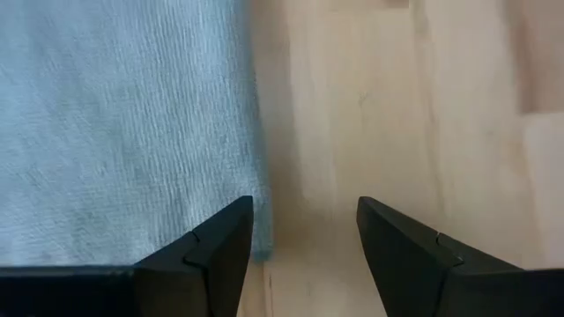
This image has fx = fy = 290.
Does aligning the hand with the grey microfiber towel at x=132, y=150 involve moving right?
no
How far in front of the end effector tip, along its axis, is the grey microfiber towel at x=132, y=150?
1.5 centimetres
